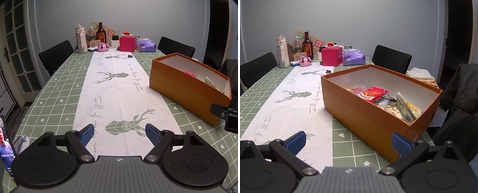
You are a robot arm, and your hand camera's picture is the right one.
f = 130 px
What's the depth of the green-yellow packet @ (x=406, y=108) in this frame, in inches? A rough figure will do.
Looks like 12 in.

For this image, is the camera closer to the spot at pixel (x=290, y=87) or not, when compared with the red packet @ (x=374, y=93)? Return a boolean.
false

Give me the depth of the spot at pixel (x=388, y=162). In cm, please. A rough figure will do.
Around 26 cm.

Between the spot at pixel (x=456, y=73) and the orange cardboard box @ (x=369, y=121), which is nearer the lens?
Going with the orange cardboard box @ (x=369, y=121).

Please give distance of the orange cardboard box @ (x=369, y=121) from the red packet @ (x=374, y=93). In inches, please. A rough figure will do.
Roughly 5 in in a straight line.

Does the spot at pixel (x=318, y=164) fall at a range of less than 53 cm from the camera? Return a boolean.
true

